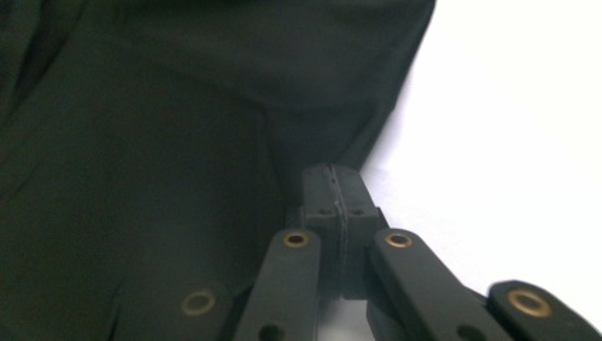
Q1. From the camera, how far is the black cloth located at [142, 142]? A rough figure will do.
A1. 7 inches.

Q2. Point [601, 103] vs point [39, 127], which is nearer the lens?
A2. Point [601, 103].

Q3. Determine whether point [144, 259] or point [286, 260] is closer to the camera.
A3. Point [286, 260].

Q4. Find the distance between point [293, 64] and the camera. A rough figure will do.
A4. 7 inches.

